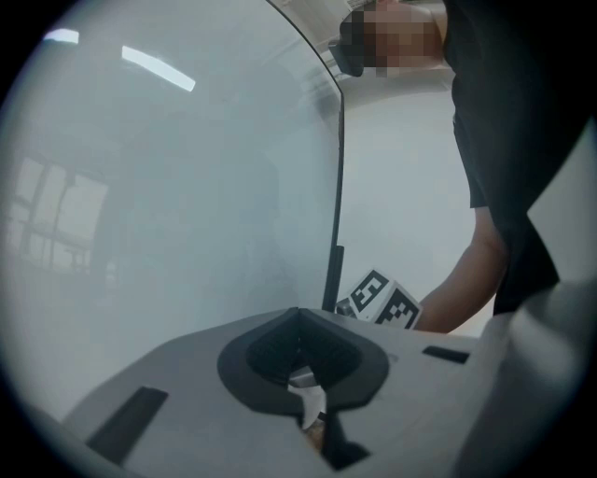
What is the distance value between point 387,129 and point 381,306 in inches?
52.92

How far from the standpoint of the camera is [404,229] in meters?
0.680

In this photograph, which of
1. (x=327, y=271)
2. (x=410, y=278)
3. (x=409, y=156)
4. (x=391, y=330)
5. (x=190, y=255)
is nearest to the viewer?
(x=391, y=330)

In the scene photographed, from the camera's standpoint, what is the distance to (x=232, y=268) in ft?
0.419

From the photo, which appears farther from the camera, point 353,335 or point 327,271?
point 327,271

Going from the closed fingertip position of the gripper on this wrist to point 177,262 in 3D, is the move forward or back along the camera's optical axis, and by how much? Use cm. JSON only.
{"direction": "back", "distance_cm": 2.1}

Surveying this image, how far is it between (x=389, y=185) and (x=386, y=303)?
91.1 centimetres

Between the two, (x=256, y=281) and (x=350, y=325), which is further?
(x=256, y=281)

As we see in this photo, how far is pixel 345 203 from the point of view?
0.915 metres

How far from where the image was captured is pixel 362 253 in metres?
0.782

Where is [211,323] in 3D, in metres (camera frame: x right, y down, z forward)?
(-0.084, 0.081, 0.110)

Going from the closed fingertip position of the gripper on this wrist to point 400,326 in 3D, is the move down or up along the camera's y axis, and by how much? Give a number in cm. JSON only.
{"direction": "down", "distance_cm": 4.3}

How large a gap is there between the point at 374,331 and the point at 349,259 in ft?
2.623

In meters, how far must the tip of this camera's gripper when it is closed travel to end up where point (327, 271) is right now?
0.174

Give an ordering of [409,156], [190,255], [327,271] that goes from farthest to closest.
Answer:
[409,156], [327,271], [190,255]

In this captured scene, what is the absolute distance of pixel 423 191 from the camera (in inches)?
25.52

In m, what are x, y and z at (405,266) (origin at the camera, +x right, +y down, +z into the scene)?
(0.566, 0.147, 0.636)

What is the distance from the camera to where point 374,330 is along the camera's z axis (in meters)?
0.065

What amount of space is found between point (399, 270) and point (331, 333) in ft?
2.581

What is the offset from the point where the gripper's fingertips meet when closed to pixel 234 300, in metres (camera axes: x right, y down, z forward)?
(-0.072, 0.008, 0.017)

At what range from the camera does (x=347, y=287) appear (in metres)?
0.780

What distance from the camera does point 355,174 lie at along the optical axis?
91.9cm

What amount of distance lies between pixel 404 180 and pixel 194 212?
1.035m

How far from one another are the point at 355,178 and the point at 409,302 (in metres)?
0.970

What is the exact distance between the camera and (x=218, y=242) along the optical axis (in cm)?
11.7

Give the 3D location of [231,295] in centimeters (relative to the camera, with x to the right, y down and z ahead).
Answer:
(-6.6, 5.6, 12.6)

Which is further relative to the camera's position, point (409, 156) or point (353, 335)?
point (409, 156)
